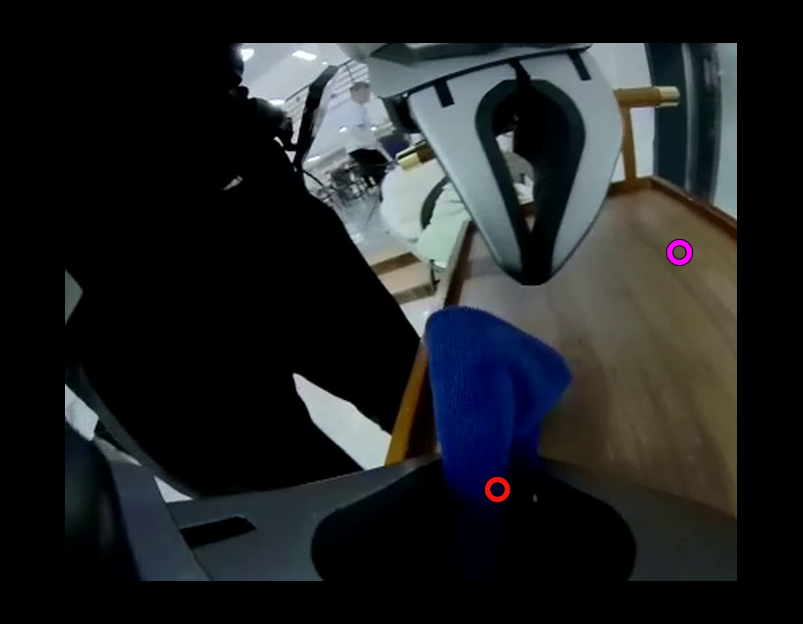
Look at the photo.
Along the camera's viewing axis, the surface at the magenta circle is 4.6in out.
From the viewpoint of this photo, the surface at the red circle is 2.8in away.
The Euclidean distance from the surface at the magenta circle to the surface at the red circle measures 9.3in.
